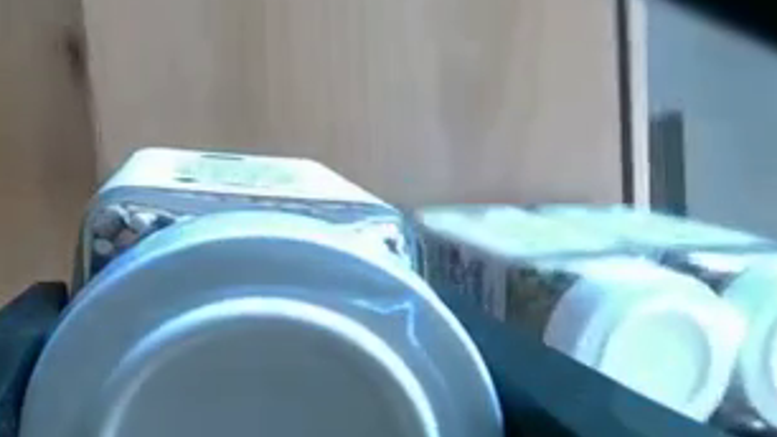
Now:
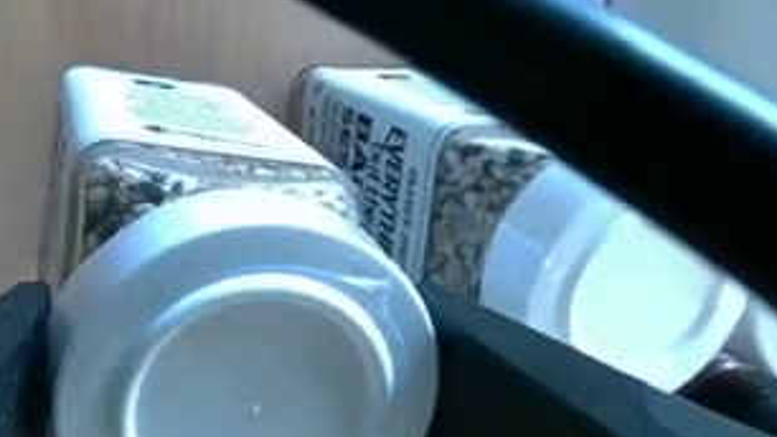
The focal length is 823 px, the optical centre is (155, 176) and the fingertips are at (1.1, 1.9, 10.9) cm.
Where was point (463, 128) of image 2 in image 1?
[523, 257]
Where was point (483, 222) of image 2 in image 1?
[540, 319]
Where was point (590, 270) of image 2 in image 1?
[614, 343]
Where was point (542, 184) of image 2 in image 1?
[576, 290]
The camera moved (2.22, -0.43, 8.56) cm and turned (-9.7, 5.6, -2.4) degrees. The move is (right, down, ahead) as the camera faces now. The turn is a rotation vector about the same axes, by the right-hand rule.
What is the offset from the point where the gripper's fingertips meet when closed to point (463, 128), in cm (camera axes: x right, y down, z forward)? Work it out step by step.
Same point in image 1: (523, 257)
Lens distortion: small
With the camera's turn undone = (523, 257) rotated by (9.7, -5.6, 2.4) degrees = (428, 130)
Parallax in x = 428 − 463 = -35 px
Pixels from centre = 428 − 155 = 273 px
Depth = (focal length × move right − pixels from centre × move ahead) / parallax = (823 × 2.22 − 273 × 8.56) / (-35) = (1827.06 − 2336.88) / (-35) = -509.82 / (-35) = 14.6 cm
Right of the camera = (x − centre x) × depth / focal length = (463 − 155) × 14.6 / 823 = 5.5 cm
Down from the camera = (y − centre y) × depth / focal length = (128 − 176) × 14.6 / 823 = -0.9 cm
From the fingertips = (right, down, depth) − fingertips = (5.5, -0.9, 14.6) − (1.1, 1.9, 10.9) = (4.4, -2.8, 3.7) cm
Between the fingers? no
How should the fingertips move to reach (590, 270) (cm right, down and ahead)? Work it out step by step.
Same point in image 1: (614, 343)
Lens distortion: small
With the camera's turn undone = (614, 343) rotated by (9.7, -5.6, 2.4) degrees = (502, 213)
Parallax in x = 502 − 590 = -88 px
Pixels from centre = 502 − 155 = 347 px
Depth = (focal length × move right − pixels from centre × move ahead) / parallax = (823 × 2.22 − 347 × 8.56) / (-88) = (1827.06 − 2970.32) / (-88) = -1143.26 / (-88) = 13.0 cm
Right of the camera = (x − centre x) × depth / focal length = (590 − 155) × 13.0 / 823 = 6.9 cm
Down from the camera = (y − centre y) × depth / focal length = (270 − 176) × 13.0 / 823 = 1.5 cm
From the fingertips = (right, down, depth) − fingertips = (6.9, 1.5, 13.0) − (1.1, 1.9, 10.9) = (5.8, -0.4, 2.1) cm
Between the fingers? no
